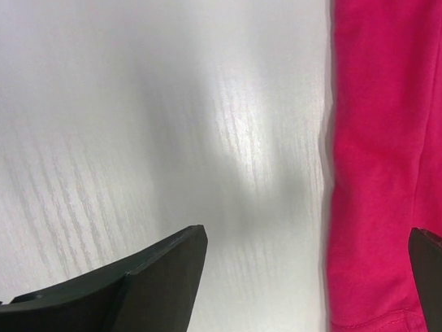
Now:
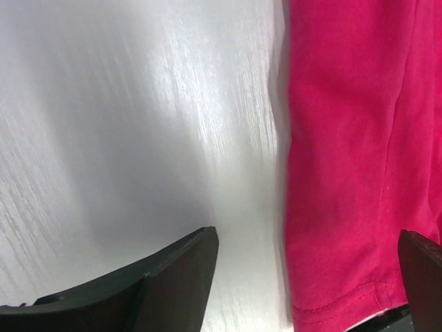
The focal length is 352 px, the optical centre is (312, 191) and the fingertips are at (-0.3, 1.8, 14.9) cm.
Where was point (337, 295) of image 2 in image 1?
[370, 317]
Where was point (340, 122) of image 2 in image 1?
[373, 172]
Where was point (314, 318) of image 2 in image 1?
out of view
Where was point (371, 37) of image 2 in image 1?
[397, 108]
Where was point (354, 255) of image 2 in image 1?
[386, 283]
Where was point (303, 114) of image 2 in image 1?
[343, 166]
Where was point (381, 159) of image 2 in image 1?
[409, 203]
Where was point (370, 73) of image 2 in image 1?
[397, 135]
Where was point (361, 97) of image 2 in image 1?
[390, 153]
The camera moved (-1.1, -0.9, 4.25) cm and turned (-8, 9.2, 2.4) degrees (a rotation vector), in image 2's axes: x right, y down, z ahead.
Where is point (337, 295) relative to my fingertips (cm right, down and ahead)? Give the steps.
In image 1: (370, 317)
Lens distortion: small
Without the rotation = (370, 317) rotated by (8, -9.2, -2.4) degrees = (316, 261)
Disparity in y = 261 - 295 = -34 px
Pixels from centre = 261 - 191 = 70 px
Depth = (focal length * move down - pixels from centre * move ahead) / disparity = (352 * (-0.9) - 70 * 4.25) / (-34) = (-316.8 - 297.5) / (-34) = -614.3 / (-34) = 18.1 cm
Right of the camera = (x - centre x) * depth / focal length = (337 - 312) * 18.1 / 352 = 1.3 cm
Down from the camera = (y - centre y) * depth / focal length = (295 - 191) * 18.1 / 352 = 5.3 cm
From the fingertips = (right, down, depth) - fingertips = (1.3, 5.3, 18.1) - (-0.3, 1.8, 14.9) = (1.6, 3.5, 3.2) cm
If I closed now, would that point be between the fingertips? no
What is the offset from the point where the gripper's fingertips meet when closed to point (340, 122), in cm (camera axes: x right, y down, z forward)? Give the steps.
In image 1: (373, 172)
Lens distortion: small
Without the rotation = (373, 172) rotated by (8, -9.2, -2.4) degrees = (314, 121)
Disparity in x = 314 - 340 = -26 px
Pixels from centre = 314 - 312 = 2 px
Depth = (focal length * move right - pixels from centre * move ahead) / disparity = (352 * (-1.1) - 2 * 4.25) / (-26) = (-387.2 - 8.5) / (-26) = -395.7 / (-26) = 15.2 cm
Right of the camera = (x - centre x) * depth / focal length = (340 - 312) * 15.2 / 352 = 1.2 cm
Down from the camera = (y - centre y) * depth / focal length = (122 - 191) * 15.2 / 352 = -3.0 cm
From the fingertips = (right, down, depth) - fingertips = (1.2, -3.0, 15.2) - (-0.3, 1.8, 14.9) = (1.5, -4.8, 0.3) cm
If I closed now, would that point be between the fingertips? no
